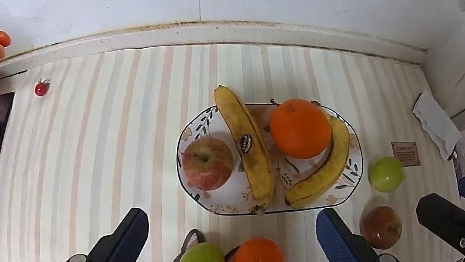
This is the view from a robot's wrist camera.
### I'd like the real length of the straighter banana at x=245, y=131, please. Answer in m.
0.163

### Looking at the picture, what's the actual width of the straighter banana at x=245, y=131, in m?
0.035

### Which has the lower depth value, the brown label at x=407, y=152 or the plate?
plate

